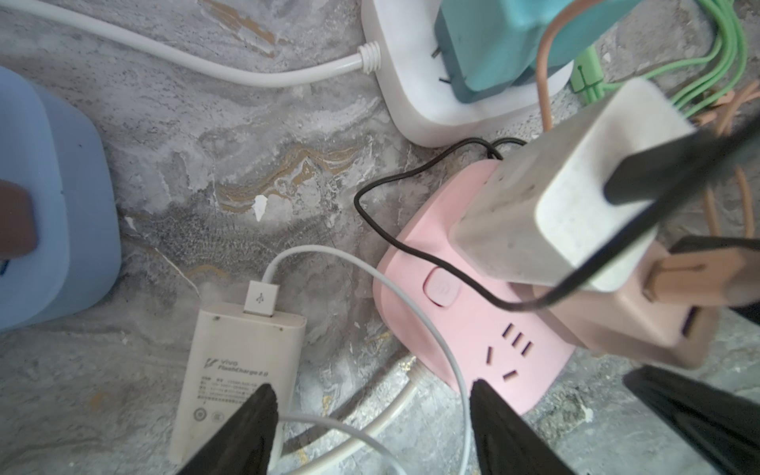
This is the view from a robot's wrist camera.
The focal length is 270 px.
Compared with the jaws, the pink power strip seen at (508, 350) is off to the right.
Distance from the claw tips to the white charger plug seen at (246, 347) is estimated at 0.057 m.
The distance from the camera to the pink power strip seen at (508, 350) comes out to 0.125 m.
